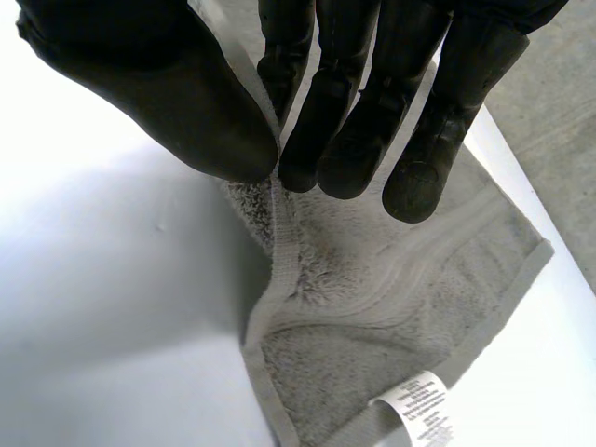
Looking at the spot at (556,383) and the spot at (521,398), what sits nearer the lens is the spot at (521,398).
Out of the spot at (593,174) and the spot at (172,170), closest to the camera is the spot at (172,170).
Between the spot at (164,253) and the spot at (520,414), the one that comes first in depth is the spot at (164,253).
Seen from the camera, the spot at (115,301) lies at a depth of 5.2 inches.
Straight-line distance, the spot at (115,301) to the spot at (164,253): 1.0 inches.
